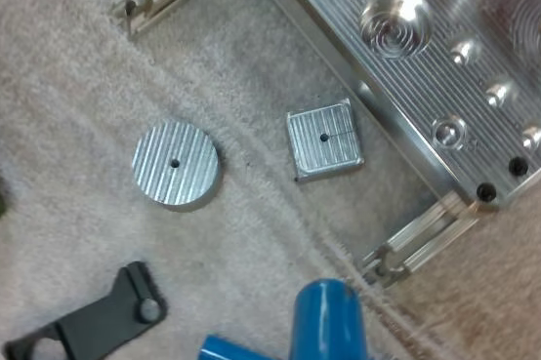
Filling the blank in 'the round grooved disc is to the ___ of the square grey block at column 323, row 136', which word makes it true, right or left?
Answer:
left
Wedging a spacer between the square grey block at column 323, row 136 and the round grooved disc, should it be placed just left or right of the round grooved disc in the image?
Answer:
right
